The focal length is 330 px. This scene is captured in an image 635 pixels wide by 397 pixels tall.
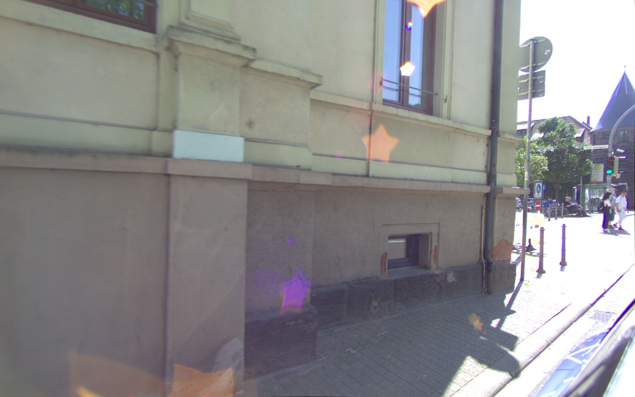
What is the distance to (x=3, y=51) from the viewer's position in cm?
181

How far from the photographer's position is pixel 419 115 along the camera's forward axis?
4.01 metres

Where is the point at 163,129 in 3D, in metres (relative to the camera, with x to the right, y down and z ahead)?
(-1.00, -0.42, 2.20)

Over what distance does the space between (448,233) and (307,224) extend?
7.34 feet

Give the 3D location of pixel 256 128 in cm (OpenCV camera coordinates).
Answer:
(-46, -51, 263)

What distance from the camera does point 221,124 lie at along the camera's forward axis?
234cm

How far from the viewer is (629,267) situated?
271 inches

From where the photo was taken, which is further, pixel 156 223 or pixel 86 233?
pixel 156 223

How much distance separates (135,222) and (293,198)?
1.19 m

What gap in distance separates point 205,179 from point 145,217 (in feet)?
1.41

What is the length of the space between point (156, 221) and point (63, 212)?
474 mm

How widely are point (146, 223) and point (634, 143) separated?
6571cm

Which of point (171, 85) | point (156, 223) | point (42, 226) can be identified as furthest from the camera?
point (171, 85)

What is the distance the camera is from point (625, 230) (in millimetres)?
13799

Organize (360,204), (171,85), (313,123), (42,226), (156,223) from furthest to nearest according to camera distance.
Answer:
(360,204) → (313,123) → (171,85) → (156,223) → (42,226)

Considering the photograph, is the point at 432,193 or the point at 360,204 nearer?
the point at 360,204

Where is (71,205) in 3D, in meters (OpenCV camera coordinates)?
(-1.35, 0.06, 1.83)

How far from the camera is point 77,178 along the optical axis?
6.09ft

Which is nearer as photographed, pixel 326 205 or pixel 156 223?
pixel 156 223

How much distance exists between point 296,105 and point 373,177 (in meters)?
1.28

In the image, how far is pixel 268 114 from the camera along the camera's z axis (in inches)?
105

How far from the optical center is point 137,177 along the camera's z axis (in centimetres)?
201

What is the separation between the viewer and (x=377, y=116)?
12.4ft
